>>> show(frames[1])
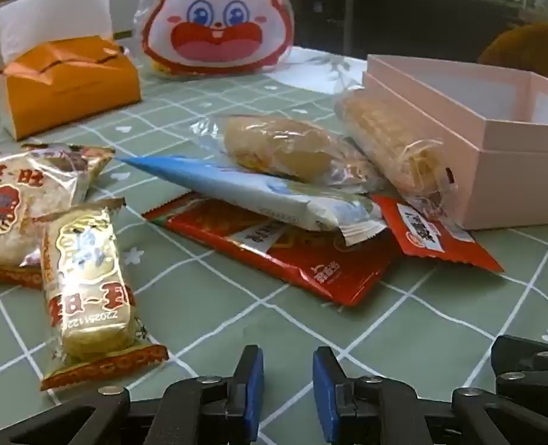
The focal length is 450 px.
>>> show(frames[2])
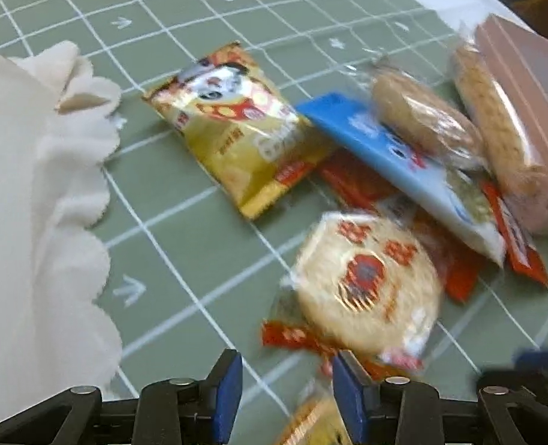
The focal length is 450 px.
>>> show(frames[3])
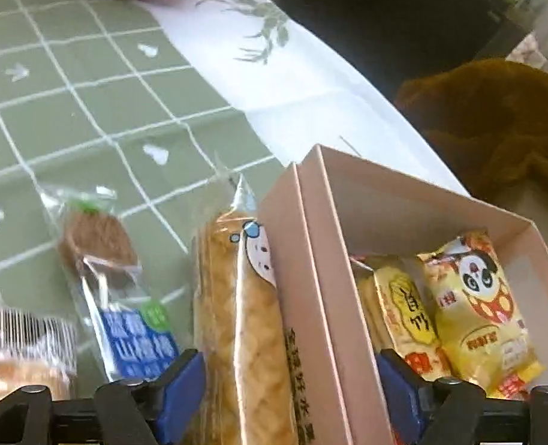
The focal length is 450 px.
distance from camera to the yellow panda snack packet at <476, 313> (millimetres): 224
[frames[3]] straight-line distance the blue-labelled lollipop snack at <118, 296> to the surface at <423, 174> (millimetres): 283
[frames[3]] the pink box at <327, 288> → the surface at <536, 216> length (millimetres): 595
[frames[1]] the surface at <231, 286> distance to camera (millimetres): 215
